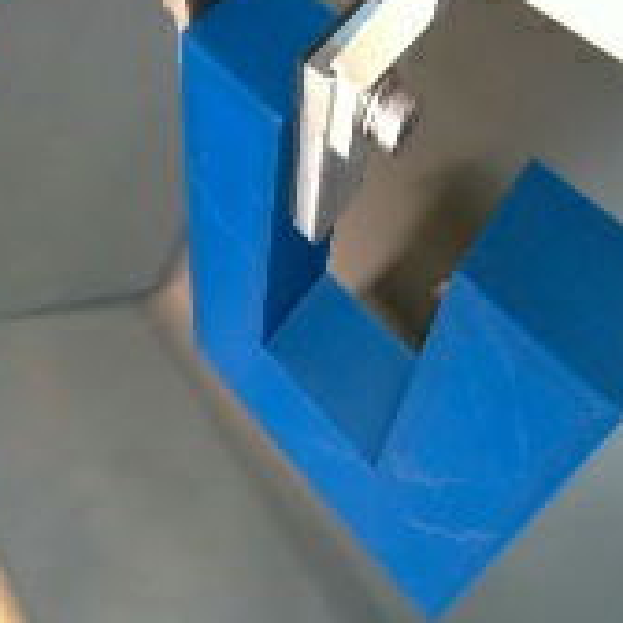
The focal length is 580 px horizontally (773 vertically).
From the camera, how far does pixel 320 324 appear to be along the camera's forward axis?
0.175 m

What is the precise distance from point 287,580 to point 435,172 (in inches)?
10.23

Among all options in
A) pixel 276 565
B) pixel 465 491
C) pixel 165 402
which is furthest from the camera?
pixel 165 402

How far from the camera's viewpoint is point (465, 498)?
0.450 feet

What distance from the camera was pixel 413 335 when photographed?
42.3cm

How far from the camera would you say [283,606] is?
0.454 metres

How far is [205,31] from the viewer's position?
0.416ft

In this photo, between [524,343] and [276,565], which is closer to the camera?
[524,343]

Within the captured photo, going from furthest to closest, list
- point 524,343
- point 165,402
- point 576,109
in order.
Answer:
point 165,402, point 576,109, point 524,343

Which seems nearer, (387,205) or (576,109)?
(576,109)

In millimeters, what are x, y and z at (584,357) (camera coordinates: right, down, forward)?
(45, 6, 103)

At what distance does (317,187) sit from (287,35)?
0.029 metres

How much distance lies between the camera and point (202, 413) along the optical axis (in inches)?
20.11

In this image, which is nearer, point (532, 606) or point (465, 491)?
point (465, 491)

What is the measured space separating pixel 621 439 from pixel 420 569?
0.264 metres

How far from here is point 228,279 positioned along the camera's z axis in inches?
6.40

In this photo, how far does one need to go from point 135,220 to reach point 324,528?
247 millimetres

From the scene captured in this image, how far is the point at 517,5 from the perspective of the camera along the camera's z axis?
384 mm

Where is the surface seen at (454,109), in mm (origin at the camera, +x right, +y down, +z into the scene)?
(97, -104, 406)

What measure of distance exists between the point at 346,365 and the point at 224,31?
79mm

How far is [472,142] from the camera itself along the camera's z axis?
402 mm

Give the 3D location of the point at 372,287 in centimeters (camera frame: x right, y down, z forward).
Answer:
(4.4, -1.4, 43.2)

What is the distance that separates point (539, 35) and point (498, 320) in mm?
326
